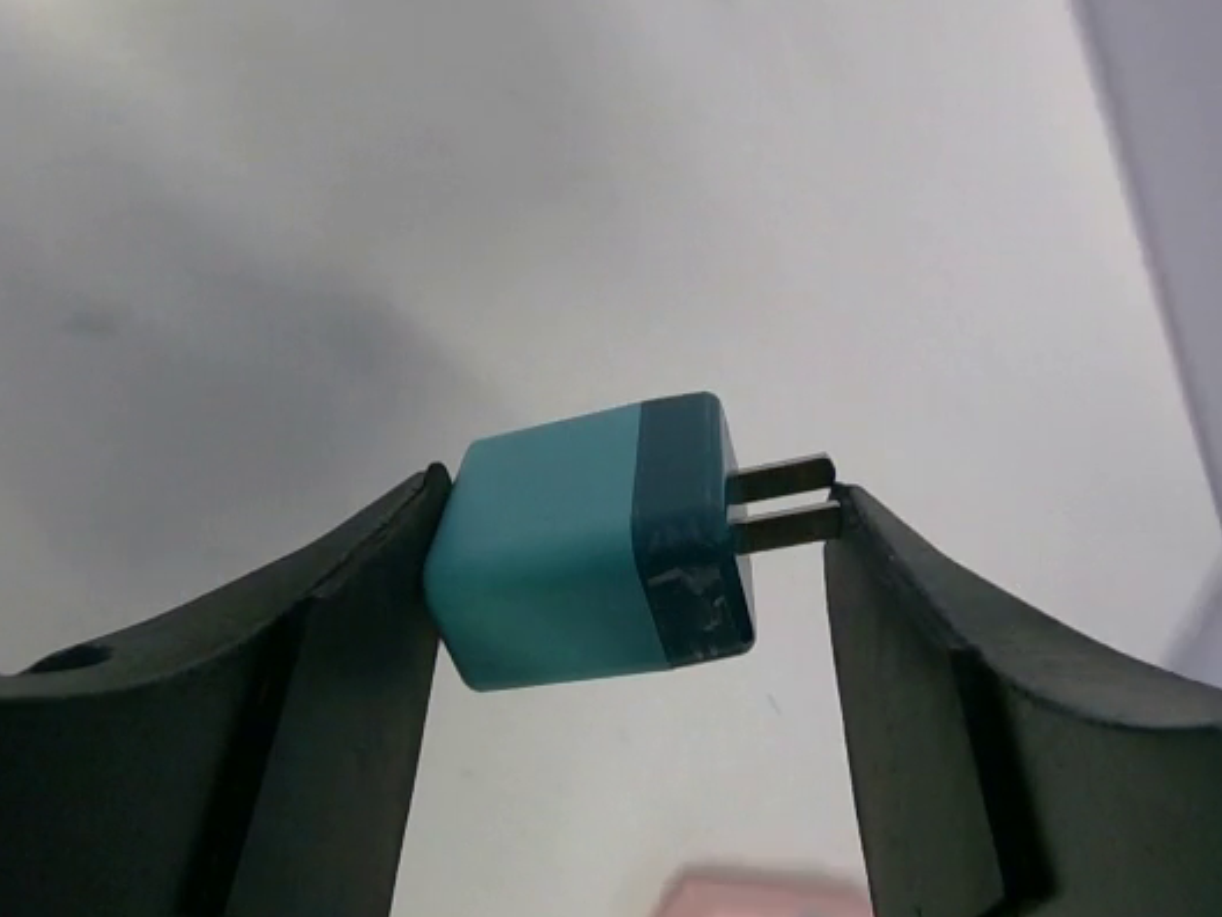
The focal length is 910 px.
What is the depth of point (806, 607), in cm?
46.7
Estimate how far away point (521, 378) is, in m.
0.318
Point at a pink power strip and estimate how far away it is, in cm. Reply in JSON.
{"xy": [711, 904], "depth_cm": 45.7}
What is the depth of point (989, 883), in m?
0.071
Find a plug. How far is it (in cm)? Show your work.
Location: (598, 536)
Edges: (426, 567), (837, 509)
Span in the image = sqrt((837 - 426)^2 + (567 - 509)^2) = 415 px
Actual span ≈ 5.9 cm
Depth = focal length * actual span / span in the image = 910 * 5.9 / 415 = 12.9 cm
